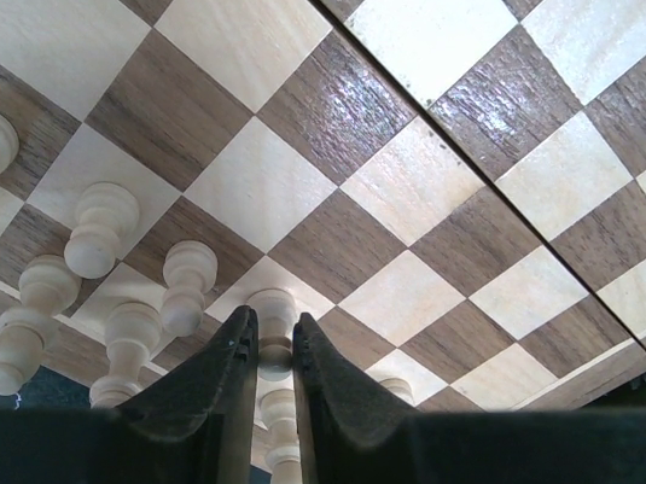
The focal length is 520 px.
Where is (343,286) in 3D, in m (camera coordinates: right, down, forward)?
(0.006, 0.014, 0.164)

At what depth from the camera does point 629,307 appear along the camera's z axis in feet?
0.60

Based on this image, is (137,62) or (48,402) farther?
(48,402)

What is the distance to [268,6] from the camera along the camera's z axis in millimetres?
116

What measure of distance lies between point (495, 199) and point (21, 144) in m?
0.13

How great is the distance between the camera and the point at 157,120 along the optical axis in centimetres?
12.7

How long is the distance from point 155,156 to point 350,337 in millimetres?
88

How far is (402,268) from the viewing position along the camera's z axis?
0.16 metres

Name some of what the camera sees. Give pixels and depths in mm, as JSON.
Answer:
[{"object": "light tan pawn", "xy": [272, 348], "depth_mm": 143}]

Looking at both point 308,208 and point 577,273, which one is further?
point 577,273

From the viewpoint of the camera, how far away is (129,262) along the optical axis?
0.492 feet

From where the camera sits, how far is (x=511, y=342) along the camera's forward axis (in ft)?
0.61

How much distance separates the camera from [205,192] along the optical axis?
140mm

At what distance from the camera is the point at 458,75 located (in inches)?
5.16

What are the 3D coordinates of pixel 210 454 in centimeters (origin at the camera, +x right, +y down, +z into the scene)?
(-1.4, 2.6, 6.2)

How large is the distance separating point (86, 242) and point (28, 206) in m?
0.03

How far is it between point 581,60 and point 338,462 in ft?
0.40

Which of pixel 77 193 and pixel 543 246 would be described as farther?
pixel 543 246
